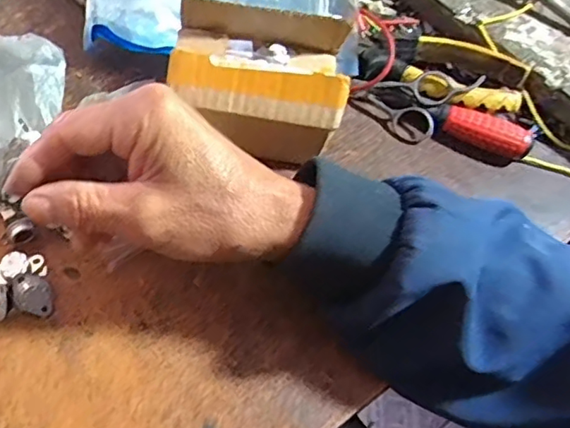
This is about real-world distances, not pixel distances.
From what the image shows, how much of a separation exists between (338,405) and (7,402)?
177mm

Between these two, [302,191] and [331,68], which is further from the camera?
[331,68]

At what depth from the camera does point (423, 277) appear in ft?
0.888

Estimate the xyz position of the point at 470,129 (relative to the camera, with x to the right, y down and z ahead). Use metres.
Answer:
(0.128, -0.060, 0.420)

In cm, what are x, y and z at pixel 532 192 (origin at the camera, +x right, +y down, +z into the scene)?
(17.0, -1.6, 42.6)

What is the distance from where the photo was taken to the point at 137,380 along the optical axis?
302 millimetres

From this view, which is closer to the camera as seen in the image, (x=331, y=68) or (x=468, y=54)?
(x=331, y=68)

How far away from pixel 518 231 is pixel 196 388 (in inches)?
7.40

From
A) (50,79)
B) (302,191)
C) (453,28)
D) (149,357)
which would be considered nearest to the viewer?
(302,191)

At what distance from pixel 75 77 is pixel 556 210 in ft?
1.155

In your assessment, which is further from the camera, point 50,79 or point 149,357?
point 50,79

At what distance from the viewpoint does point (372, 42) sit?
0.442 m

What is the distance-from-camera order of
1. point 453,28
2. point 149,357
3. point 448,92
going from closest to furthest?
point 149,357 → point 448,92 → point 453,28

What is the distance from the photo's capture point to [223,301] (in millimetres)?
334

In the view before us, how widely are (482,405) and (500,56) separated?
0.845 feet

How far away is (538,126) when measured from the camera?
17.64 inches

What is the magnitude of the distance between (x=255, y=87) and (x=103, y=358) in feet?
0.592

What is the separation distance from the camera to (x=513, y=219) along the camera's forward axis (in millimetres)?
320

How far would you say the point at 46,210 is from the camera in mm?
258

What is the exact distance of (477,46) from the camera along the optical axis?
0.445 m

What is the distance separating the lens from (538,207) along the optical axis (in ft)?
1.375

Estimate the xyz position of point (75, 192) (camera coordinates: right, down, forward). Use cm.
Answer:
(-9.9, -1.0, 25.5)

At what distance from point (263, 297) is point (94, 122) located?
0.489 feet
